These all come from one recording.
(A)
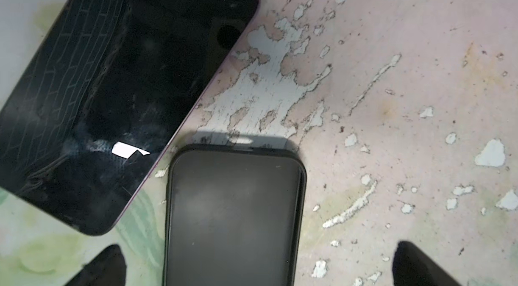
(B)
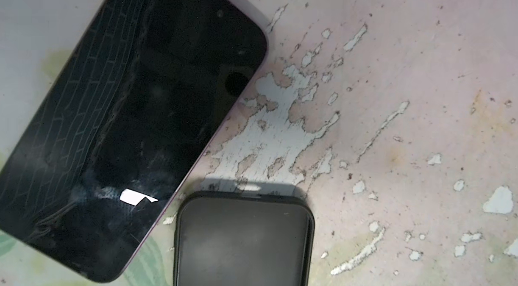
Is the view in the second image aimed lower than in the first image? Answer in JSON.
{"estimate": "no"}
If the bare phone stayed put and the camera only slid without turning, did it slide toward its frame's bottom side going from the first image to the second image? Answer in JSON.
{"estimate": "no"}
